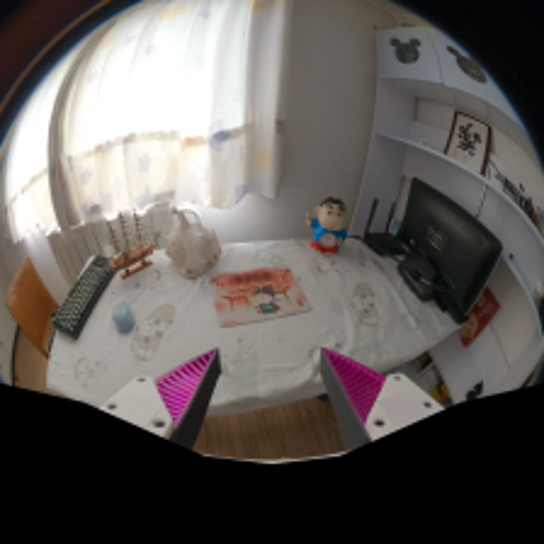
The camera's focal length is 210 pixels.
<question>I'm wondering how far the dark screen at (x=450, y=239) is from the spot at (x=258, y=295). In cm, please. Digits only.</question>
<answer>68.7</answer>
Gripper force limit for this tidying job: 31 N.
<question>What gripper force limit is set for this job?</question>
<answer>31 N</answer>
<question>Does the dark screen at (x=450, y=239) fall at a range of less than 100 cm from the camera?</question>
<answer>yep</answer>
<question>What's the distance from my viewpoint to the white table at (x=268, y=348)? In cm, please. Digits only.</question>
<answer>48.6</answer>
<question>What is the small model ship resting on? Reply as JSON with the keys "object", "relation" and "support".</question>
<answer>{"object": "model ship", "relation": "on", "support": "table"}</answer>
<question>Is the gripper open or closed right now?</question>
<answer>It is open</answer>
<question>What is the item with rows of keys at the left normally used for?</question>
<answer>Typing on a computer</answer>
